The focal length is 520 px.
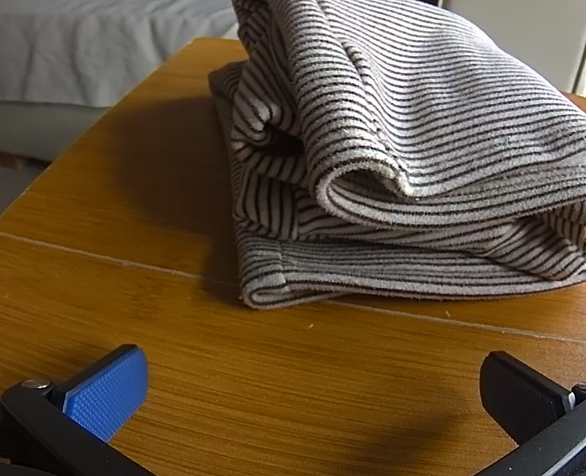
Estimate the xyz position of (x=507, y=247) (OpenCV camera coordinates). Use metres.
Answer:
(0.081, 0.004, 0.186)

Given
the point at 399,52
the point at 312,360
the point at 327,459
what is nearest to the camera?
the point at 327,459

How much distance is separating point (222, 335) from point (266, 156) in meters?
0.06

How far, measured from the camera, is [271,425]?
0.481ft

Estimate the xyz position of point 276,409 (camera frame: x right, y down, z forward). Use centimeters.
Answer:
(-0.5, 5.2, 15.1)

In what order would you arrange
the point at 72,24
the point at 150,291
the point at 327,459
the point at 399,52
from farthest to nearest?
the point at 72,24 → the point at 399,52 → the point at 150,291 → the point at 327,459

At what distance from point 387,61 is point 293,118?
2.18 inches

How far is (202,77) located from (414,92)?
188mm

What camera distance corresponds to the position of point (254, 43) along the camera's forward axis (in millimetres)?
195

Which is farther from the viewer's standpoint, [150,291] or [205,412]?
[150,291]

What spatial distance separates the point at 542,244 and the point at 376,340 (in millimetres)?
76

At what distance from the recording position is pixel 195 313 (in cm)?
17.9

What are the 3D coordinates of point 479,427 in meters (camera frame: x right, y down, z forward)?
(0.058, 0.059, 0.146)

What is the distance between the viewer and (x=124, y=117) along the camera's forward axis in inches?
11.49

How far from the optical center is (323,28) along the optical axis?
0.18 meters

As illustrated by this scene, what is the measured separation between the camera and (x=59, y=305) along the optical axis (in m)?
0.18

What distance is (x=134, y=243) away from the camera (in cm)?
20.6

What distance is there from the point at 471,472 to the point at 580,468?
6.9cm

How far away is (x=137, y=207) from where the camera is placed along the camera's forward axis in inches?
8.83

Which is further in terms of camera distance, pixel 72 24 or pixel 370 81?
pixel 72 24

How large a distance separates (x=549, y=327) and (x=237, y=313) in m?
0.12

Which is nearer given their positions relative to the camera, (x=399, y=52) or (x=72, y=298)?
(x=72, y=298)

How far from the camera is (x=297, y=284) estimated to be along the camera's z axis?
175 mm
